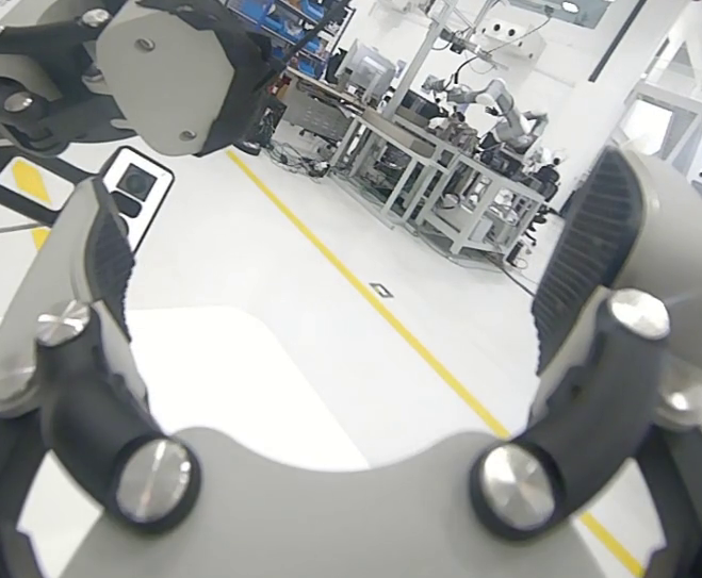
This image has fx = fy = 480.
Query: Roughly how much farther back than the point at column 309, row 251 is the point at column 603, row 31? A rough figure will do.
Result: 3.2m.
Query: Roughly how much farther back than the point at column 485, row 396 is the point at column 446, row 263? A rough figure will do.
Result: 1.5m.
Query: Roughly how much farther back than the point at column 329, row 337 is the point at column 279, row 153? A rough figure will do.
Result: 1.8m.
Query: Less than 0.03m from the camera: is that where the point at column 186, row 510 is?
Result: No.
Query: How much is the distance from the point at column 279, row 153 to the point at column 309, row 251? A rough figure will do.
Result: 1.5m.
